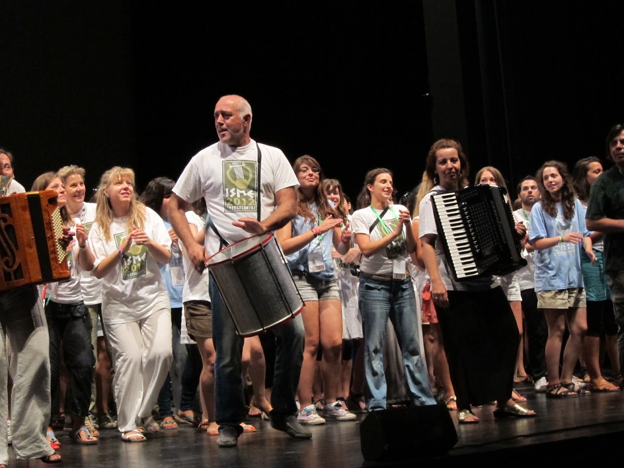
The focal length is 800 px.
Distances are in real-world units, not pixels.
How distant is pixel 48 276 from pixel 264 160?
1247mm

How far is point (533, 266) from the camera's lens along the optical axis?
737cm

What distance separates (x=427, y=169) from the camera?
481 cm

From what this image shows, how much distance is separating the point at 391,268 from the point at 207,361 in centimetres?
136

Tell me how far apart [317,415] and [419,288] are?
1.69 m

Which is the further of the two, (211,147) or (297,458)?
(211,147)

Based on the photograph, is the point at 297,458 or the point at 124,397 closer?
the point at 297,458

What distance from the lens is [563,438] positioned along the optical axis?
3.46m

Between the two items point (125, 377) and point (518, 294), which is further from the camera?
point (518, 294)

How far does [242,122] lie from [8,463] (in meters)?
2.08

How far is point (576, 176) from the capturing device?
21.6 feet

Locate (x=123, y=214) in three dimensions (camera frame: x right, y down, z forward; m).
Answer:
(-1.22, -0.13, 5.20)

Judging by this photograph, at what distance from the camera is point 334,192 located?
6.29 metres

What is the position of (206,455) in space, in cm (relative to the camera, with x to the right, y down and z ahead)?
(-51, 106, 385)

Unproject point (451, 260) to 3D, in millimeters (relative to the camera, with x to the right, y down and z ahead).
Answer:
(759, 142, 4355)

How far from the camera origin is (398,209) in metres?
5.69

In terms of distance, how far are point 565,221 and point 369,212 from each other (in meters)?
1.61

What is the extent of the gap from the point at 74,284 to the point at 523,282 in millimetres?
4021

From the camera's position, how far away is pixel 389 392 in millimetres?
6367

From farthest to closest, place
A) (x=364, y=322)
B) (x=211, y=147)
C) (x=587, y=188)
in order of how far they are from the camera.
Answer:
(x=587, y=188), (x=364, y=322), (x=211, y=147)

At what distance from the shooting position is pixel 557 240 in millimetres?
5957

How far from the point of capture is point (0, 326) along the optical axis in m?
3.69

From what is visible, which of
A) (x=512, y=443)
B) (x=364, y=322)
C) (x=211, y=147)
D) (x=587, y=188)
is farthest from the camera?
(x=587, y=188)
